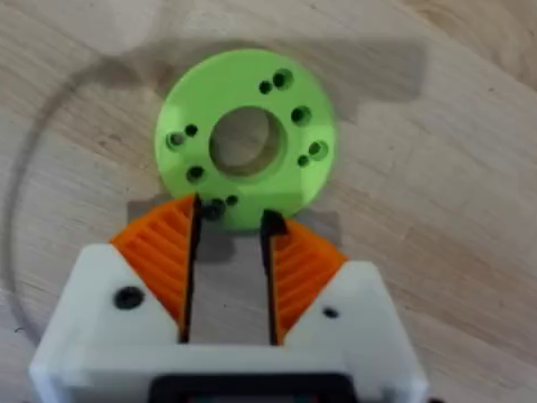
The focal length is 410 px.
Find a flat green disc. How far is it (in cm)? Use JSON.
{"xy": [196, 112], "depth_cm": 18.8}
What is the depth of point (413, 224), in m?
0.234
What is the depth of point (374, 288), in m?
0.143
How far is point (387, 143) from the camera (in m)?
0.221
